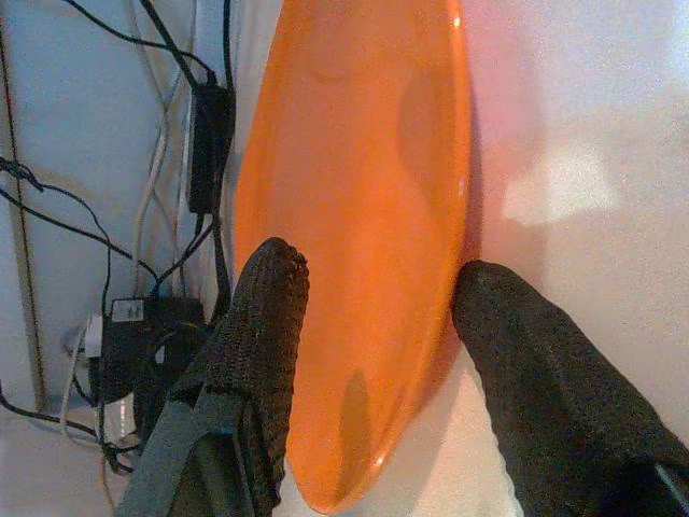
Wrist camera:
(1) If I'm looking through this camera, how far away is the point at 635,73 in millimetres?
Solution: Estimated at 80 millimetres.
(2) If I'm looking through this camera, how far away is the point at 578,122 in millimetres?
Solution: Estimated at 90 millimetres.
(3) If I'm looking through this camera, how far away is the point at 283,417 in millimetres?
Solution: Estimated at 77 millimetres.
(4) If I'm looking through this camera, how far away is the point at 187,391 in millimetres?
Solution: Estimated at 66 millimetres.
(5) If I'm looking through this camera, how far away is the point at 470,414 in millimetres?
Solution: Estimated at 111 millimetres.
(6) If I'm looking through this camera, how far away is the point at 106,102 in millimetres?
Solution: Estimated at 442 millimetres.
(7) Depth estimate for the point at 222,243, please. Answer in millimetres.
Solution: Around 428 millimetres.
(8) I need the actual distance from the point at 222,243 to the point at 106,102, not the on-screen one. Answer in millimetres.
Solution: I get 192 millimetres.
